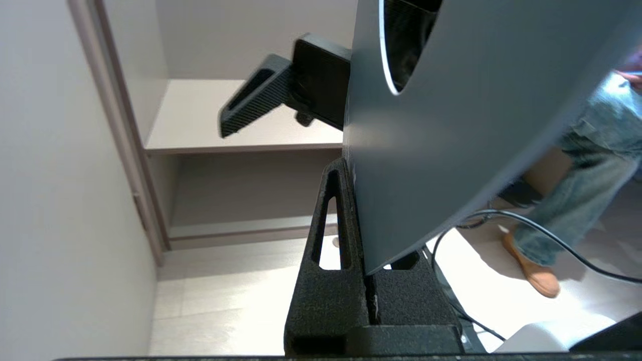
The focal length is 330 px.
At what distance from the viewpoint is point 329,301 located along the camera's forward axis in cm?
7.5

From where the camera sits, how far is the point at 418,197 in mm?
61

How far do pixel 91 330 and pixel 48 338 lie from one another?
12.7 centimetres

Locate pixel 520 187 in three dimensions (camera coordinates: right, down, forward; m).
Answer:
(0.903, 0.015, 1.459)

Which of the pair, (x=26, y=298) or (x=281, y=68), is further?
(x=26, y=298)

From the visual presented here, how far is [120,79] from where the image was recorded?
738 millimetres

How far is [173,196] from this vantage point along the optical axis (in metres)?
1.202

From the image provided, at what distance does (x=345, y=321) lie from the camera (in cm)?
7.0

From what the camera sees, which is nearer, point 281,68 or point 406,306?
point 406,306

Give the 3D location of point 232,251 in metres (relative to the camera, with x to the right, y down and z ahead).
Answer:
(-0.316, 0.242, 1.177)

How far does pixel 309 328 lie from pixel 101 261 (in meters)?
0.713

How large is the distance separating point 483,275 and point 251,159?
1.084 m

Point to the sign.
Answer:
(462, 125)

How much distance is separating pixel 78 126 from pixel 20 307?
324 mm

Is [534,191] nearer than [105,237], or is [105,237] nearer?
[105,237]

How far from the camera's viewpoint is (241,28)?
1179mm

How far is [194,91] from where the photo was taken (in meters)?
1.192

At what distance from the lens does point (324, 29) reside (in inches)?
49.02
